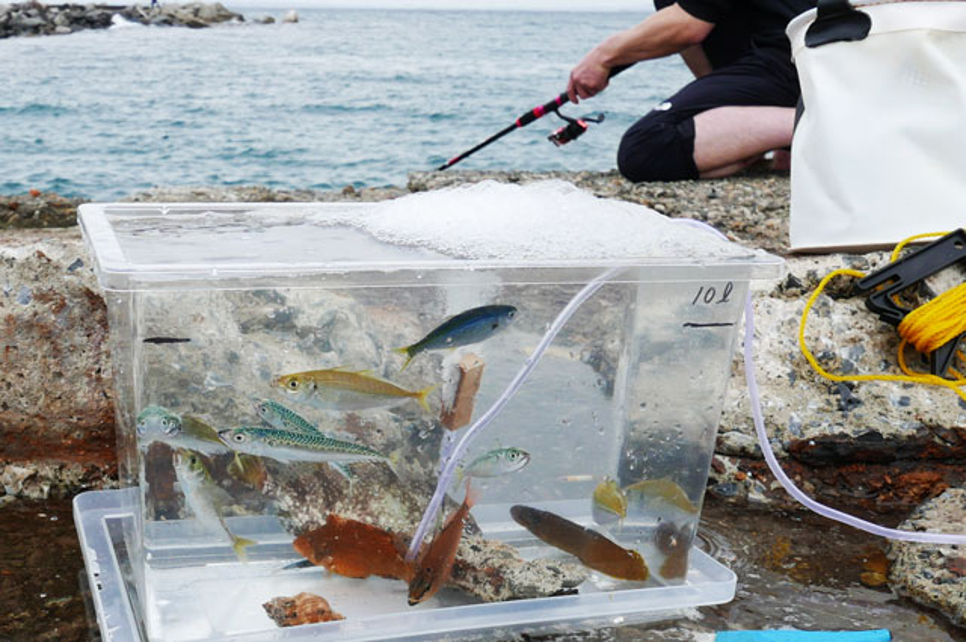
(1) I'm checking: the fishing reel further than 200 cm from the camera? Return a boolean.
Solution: true
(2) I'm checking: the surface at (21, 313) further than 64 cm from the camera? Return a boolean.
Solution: true
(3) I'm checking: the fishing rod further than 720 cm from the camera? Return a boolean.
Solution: false
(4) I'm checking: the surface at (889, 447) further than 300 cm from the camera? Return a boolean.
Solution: false
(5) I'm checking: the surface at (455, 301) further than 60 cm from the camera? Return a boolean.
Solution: true
